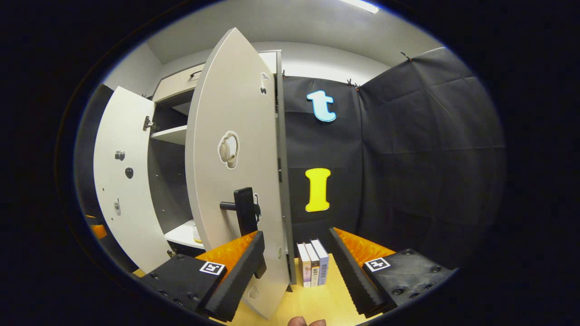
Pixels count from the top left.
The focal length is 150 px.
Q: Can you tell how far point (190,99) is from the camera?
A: 41.2 centimetres
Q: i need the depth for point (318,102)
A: 96.4 centimetres
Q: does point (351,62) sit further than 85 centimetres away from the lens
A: yes
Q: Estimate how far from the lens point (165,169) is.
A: 45.1 centimetres
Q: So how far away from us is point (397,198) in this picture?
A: 70.5 centimetres
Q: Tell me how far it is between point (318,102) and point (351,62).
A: 90.1 centimetres
